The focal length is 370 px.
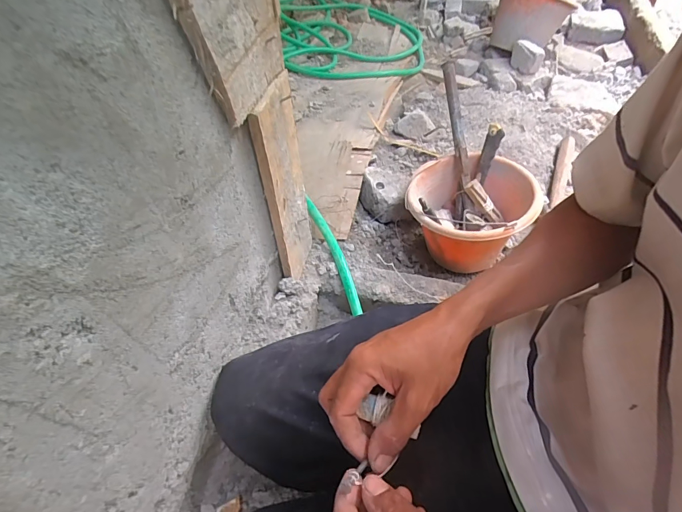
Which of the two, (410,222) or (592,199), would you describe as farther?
(410,222)

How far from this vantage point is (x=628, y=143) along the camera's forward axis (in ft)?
0.988

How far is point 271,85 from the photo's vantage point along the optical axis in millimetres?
445

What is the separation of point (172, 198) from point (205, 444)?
0.343 meters

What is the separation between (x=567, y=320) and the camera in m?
0.380

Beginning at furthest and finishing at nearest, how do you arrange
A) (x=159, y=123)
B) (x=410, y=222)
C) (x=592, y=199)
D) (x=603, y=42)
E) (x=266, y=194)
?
(x=603, y=42)
(x=410, y=222)
(x=266, y=194)
(x=592, y=199)
(x=159, y=123)

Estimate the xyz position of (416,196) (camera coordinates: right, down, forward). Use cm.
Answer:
(14.9, -11.7, 73.5)

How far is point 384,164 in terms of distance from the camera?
0.988 metres

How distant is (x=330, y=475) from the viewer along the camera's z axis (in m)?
0.402

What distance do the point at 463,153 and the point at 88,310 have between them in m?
0.717

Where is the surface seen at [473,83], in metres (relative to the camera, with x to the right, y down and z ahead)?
(0.466, -0.609, 1.307)

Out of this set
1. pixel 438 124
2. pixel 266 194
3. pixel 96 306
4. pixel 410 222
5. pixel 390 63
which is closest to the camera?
pixel 96 306

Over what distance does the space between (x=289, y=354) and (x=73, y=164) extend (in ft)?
0.957

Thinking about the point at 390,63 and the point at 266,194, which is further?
the point at 390,63

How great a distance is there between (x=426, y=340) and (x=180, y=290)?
0.238m

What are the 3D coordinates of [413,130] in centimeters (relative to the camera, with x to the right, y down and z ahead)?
(20.6, -35.8, 106.0)

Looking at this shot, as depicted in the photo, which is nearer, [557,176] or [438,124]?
[557,176]

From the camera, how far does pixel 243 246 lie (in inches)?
19.20

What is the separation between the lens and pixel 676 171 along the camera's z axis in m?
0.243

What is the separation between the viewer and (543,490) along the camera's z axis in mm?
307

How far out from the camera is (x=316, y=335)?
18.01 inches

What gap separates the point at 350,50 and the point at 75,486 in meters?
1.498

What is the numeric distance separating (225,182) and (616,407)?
0.410 metres
